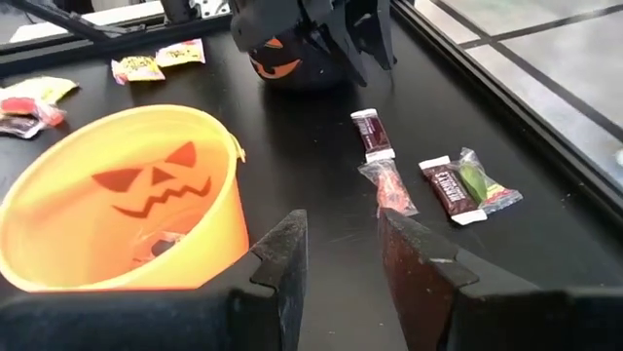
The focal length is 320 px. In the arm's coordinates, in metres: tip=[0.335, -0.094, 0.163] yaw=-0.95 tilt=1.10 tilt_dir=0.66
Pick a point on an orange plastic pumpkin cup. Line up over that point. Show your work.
Orange plastic pumpkin cup: at (122, 218)
Where the gripper would land: (342, 350)
Gap right in the picture ≈ -0.187 m
Gap up in the picture ≈ 0.099 m
Picture right, in the arm's axes = (cos(yaw), sin(yaw)) = (cos(-0.95), sin(-0.95)) = (0.582, -0.813)
Picture up, in the arm's axes = (-sin(yaw), cos(yaw)) = (0.813, 0.582)
Move = gap right × picture right + gap up × picture up = -0.187 × (0.582, -0.813) + 0.099 × (0.813, 0.582) = (-0.028, 0.210) m
New position = tip + move = (0.335, -0.094) + (-0.028, 0.210) = (0.307, 0.116) m
Distance to move = √((-0.028)² + 0.210²) = 0.212 m
Lined up to begin with (within 0.02 m)? 0.212 ≥ 0.02, so no
